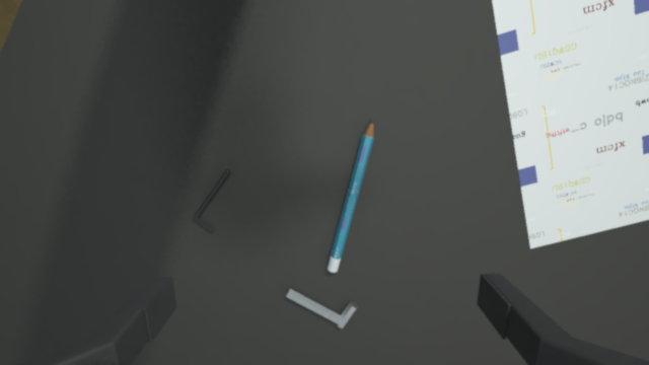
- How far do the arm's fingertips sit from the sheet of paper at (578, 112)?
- The gap is 29.0 centimetres.
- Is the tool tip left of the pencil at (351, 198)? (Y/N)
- Y
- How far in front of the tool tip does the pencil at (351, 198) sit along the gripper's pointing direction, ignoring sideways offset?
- Looks like 18.4 centimetres.
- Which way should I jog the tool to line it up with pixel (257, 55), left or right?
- I'd say left.
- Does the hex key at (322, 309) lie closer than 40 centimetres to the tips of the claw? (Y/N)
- Y
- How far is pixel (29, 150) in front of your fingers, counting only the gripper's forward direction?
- 20.0 centimetres ahead.
